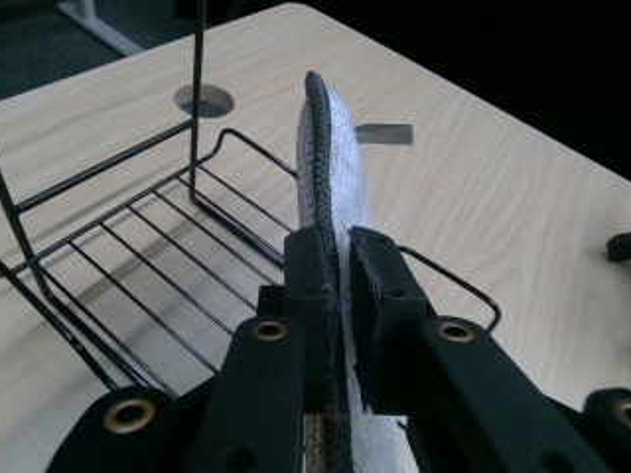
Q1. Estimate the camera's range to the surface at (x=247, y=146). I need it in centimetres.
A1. 33.1

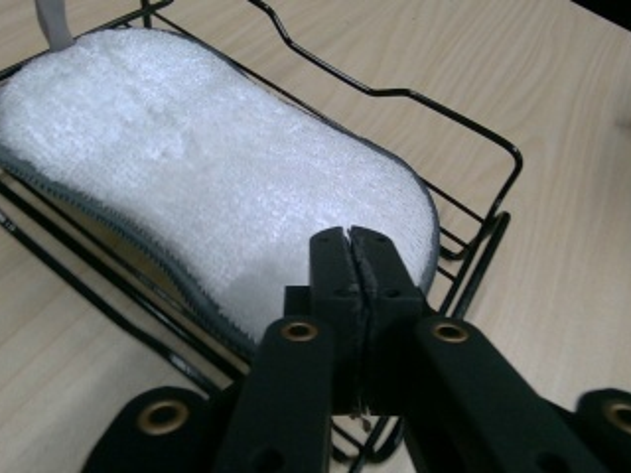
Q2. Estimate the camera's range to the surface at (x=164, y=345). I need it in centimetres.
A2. 15.8

